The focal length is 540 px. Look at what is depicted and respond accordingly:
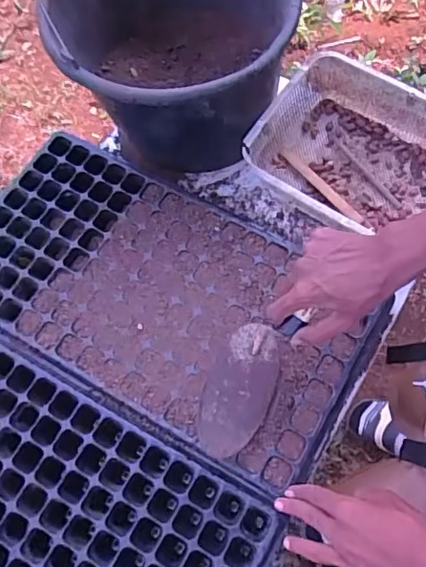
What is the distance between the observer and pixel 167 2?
2.504 ft

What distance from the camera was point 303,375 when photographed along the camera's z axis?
2.053 feet

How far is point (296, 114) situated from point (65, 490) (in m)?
0.57

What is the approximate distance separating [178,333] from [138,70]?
0.39 meters

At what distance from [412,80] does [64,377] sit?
4.215 feet

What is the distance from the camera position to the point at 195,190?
0.79 m

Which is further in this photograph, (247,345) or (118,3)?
(118,3)

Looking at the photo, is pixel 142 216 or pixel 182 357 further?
pixel 142 216

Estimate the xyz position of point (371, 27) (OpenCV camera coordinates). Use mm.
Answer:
(492, -798, 1587)

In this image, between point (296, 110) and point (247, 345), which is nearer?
point (247, 345)

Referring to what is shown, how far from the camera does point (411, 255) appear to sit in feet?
1.54

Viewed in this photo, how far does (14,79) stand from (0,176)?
0.39 meters

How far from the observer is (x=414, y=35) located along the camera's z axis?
5.084 ft

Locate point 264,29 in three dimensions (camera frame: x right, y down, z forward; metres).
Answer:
(0.075, -0.365, 0.750)

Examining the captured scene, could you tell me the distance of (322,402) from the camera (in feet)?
2.02

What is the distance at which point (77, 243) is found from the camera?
737 mm

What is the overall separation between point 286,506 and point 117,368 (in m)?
0.25

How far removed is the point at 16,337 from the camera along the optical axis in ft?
2.31

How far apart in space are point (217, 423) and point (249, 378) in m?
0.06

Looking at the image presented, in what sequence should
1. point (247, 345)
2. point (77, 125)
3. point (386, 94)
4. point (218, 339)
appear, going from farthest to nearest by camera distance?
point (77, 125) > point (386, 94) > point (218, 339) > point (247, 345)

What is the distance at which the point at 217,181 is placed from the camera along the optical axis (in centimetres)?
78.8

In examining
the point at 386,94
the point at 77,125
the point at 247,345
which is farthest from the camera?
the point at 77,125

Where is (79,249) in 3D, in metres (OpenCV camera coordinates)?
(-0.169, -0.047, 0.735)
